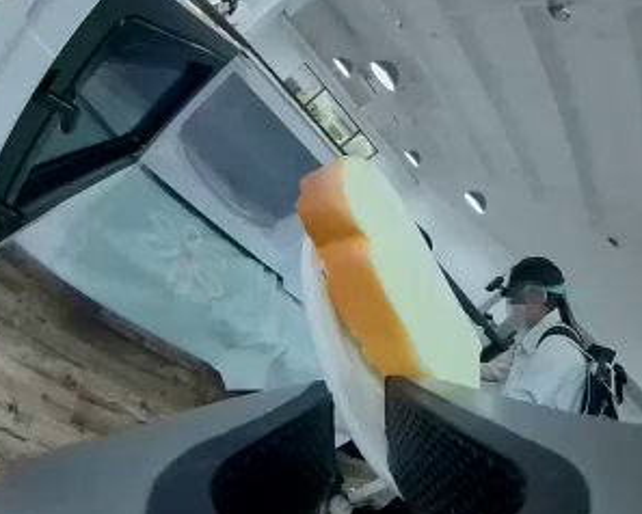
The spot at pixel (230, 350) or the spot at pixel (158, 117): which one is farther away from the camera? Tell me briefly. The spot at pixel (230, 350), I'd say.
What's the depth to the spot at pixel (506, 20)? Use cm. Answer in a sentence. It's 253.6 centimeters away.
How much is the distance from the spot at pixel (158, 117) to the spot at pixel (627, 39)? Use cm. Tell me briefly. Best guess: 330.6 centimeters.
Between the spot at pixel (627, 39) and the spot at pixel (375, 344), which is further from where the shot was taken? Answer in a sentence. The spot at pixel (627, 39) is further away.
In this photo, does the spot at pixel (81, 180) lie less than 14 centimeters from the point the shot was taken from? No.
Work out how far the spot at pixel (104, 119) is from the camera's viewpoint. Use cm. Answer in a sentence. The depth is 28.6 centimeters.
